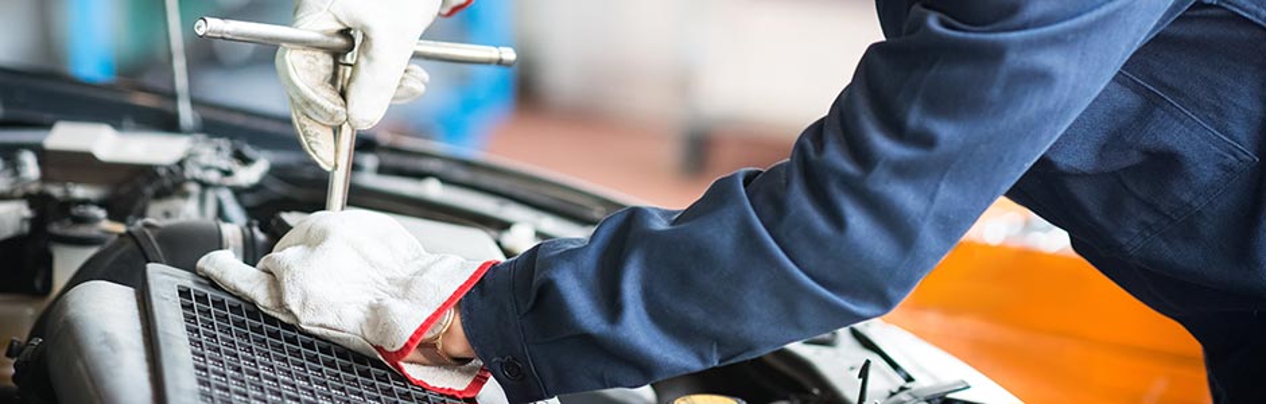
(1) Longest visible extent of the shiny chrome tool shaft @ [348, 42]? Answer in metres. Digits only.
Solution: 0.24
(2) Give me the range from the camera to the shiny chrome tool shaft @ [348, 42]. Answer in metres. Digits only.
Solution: 1.55
